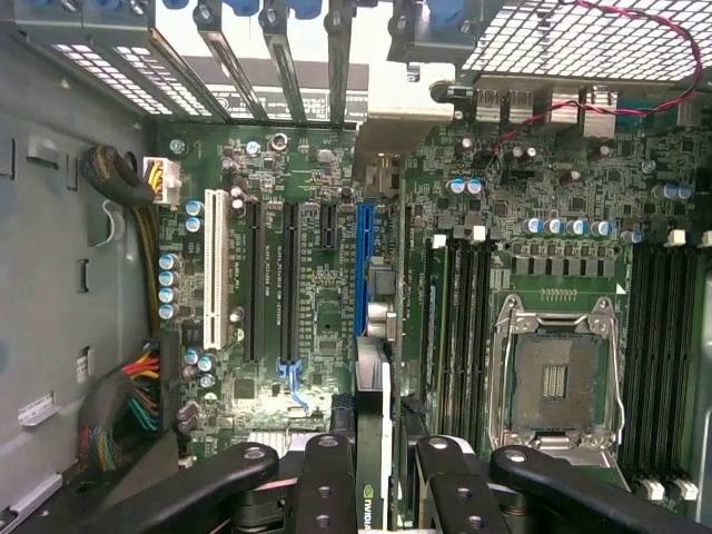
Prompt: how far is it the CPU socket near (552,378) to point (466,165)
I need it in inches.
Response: 5.3 inches.

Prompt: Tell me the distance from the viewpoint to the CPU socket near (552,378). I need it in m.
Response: 0.258 metres.

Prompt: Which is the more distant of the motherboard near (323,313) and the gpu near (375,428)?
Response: The motherboard.

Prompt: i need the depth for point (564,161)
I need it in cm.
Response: 25.2 centimetres.

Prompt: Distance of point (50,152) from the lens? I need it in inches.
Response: 6.4 inches.

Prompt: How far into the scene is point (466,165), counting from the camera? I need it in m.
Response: 0.249 metres.

